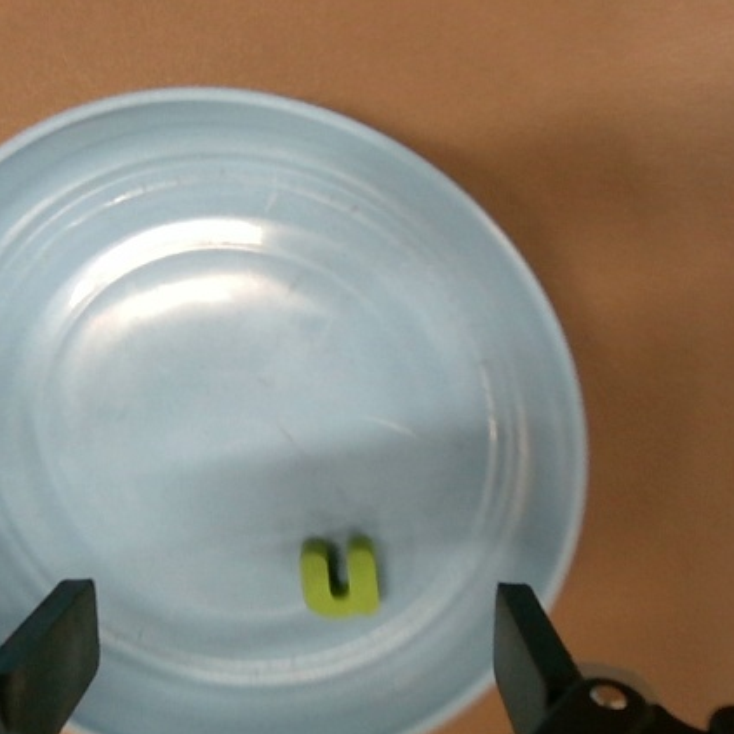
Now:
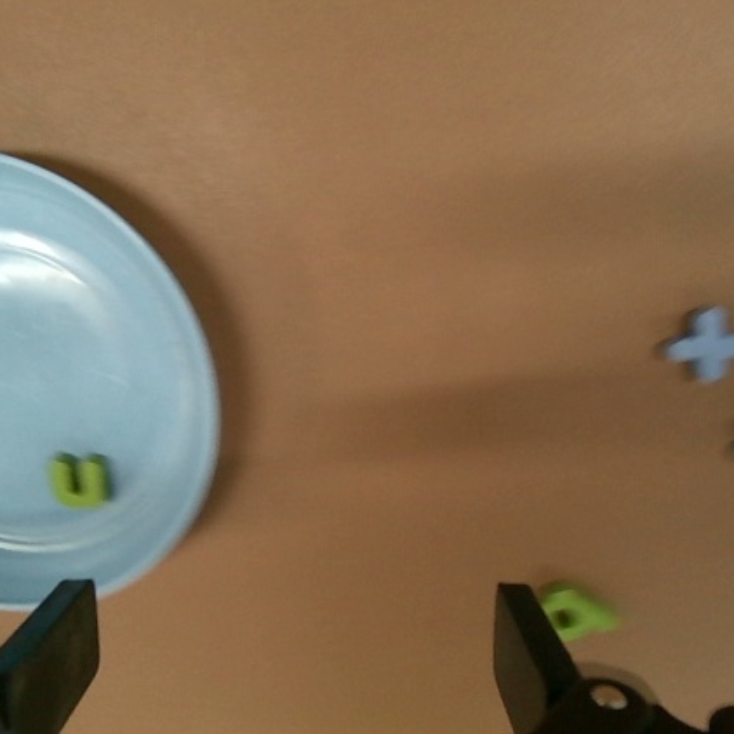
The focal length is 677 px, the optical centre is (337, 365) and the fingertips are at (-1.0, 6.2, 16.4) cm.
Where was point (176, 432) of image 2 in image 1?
[489, 494]
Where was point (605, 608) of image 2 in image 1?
out of view
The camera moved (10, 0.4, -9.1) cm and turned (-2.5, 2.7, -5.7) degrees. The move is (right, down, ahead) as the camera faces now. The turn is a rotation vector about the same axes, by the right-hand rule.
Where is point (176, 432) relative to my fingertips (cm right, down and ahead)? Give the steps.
Match in image 1: (489, 494)
Lens distortion: small
Without the rotation = (489, 494) rotated by (2.5, -2.7, 5.7) degrees = (443, 475)
Parallax in x = 443 − 176 = 267 px
Pixels from centre = 443 − 337 = 106 px
Depth = (focal length × move right − pixels from centre × move ahead) ÷ parallax = (677 × 10 − 106 × (-9.1)) ÷ 267 = (6770 − (-964.6)) ÷ 267 = 7734.6 ÷ 267 = 29.0 cm
Right of the camera = (x − centre x) × depth ÷ focal length = (176 − 337) × 29.0 ÷ 677 = -6.9 cm
Down from the camera = (y − centre y) × depth ÷ focal length = (432 − 365) × 29.0 ÷ 677 = 2.9 cm
Offset = (right, down, depth) − fingertips = (-6.9, 2.9, 29.0) − (-1.0, 6.2, 16.4) = (-5.9, -3.3, 12.6) cm
Between the fingers? no
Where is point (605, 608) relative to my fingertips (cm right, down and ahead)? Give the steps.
Match in image 1: out of view, so can't triangulate
Depth ≈ 31.0 cm
Right of the camera = (x − centre x) × depth ÷ focal length = (605 − 337) × 31.0 ÷ 677 = 12.3 cm
Down from the camera = (y − centre y) × depth ÷ focal length = (608 − 365) × 31.0 ÷ 677 = 11.1 cm
Offset = (right, down, depth) − fingertips = (12.3, 11.1, 31.0) − (-1.0, 6.2, 16.4) = (13.3, 4.9, 14.6) cm
Between the fingers? no
